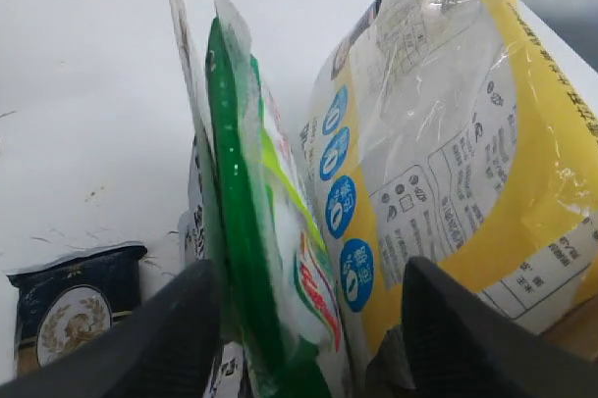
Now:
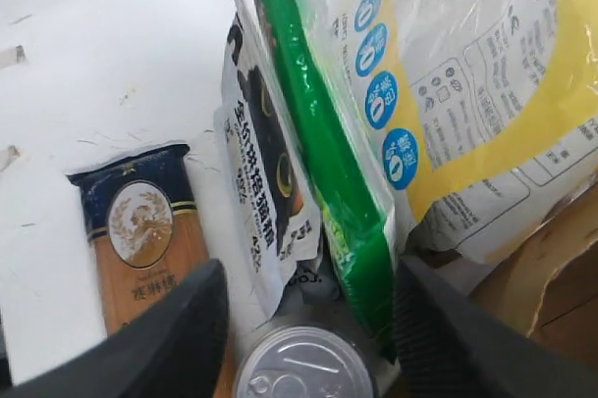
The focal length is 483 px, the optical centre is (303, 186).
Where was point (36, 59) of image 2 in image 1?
[10, 152]
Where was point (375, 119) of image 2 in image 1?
[334, 226]
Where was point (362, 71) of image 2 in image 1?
[325, 174]
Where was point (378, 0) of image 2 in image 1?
[344, 104]
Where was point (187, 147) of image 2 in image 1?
[143, 249]
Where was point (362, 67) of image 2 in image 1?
[325, 170]
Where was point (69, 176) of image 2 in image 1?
[10, 277]
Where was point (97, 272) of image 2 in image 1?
hidden
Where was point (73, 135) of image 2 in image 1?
[27, 232]
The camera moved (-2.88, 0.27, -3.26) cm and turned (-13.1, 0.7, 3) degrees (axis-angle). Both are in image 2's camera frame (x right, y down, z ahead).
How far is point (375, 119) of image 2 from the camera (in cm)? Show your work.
In image 1: (334, 226)
Lens distortion: small
Without the rotation = (334, 226) rotated by (13.1, -0.7, -3) degrees = (327, 113)
Shift in x = 327 − 375 = -48 px
Pixels from centre = 327 − 303 = 24 px
Depth = (focal length × move right − pixels from centre × move ahead) ÷ shift = (483 × (-2.88) − 24 × (-3.26)) ÷ (-48) = (-1391.04 − (-78.24)) ÷ (-48) = -1312.8 ÷ (-48) = 27.3 cm
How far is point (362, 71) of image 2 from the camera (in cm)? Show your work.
In image 1: (325, 174)
Lens distortion: small
Without the rotation = (325, 174) rotated by (13.1, -0.7, -3) degrees = (316, 60)
Shift in x = 316 − 362 = -46 px
Pixels from centre = 316 − 303 = 13 px
Depth = (focal length × move right − pixels from centre × move ahead) ÷ shift = (483 × (-2.88) − 13 × (-3.26)) ÷ (-46) = (-1391.04 − (-42.38)) ÷ (-46) = -1348.66 ÷ (-46) = 29.3 cm
